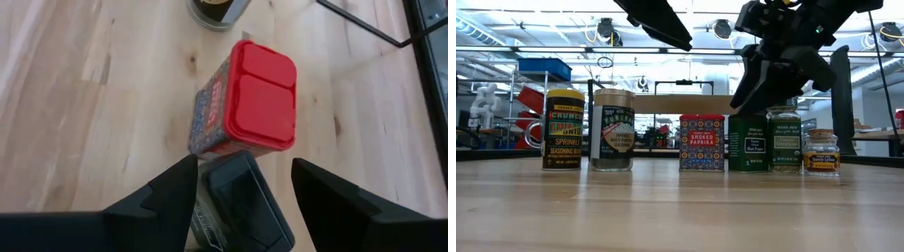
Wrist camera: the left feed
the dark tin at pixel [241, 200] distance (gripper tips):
0.02 m.
